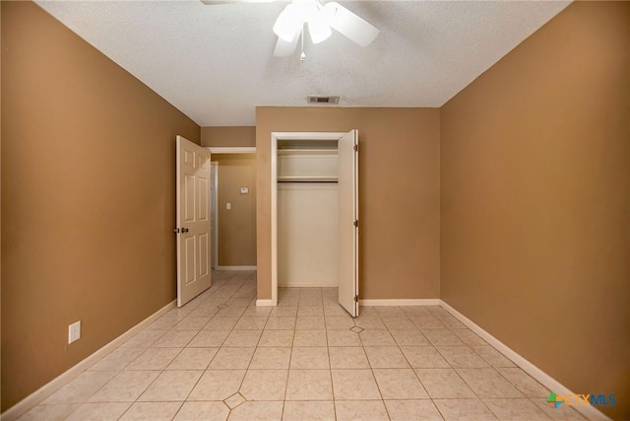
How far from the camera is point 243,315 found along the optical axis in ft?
9.04

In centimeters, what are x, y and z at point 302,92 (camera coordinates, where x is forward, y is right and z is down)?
(264, -13, -127)

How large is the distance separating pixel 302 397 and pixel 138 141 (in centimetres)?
263

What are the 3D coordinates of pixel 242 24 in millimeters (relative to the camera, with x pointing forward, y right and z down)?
(1667, -489, -1258)

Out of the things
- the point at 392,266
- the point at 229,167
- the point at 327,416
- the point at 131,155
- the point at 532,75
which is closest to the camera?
the point at 327,416

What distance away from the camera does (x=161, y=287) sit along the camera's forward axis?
9.10 feet

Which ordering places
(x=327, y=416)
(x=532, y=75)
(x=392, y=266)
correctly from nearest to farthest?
(x=327, y=416) < (x=532, y=75) < (x=392, y=266)

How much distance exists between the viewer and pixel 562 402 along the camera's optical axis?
1.50 m

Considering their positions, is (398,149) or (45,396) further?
(398,149)

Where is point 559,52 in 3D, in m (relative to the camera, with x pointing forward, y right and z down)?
(1.57, 1.56, -1.00)

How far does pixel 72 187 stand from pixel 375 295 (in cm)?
304

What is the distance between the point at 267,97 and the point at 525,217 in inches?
104

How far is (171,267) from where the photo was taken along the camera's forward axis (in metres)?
2.97

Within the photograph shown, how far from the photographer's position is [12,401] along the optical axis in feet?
4.54

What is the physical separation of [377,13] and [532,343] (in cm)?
251

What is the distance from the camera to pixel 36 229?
4.98 feet

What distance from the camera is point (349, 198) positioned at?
9.14ft

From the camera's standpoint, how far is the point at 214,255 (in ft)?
16.2

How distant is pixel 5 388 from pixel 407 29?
10.7ft

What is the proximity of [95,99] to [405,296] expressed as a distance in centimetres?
362

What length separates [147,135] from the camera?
8.36 ft

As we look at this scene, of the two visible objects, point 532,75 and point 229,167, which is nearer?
point 532,75

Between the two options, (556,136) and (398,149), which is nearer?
(556,136)
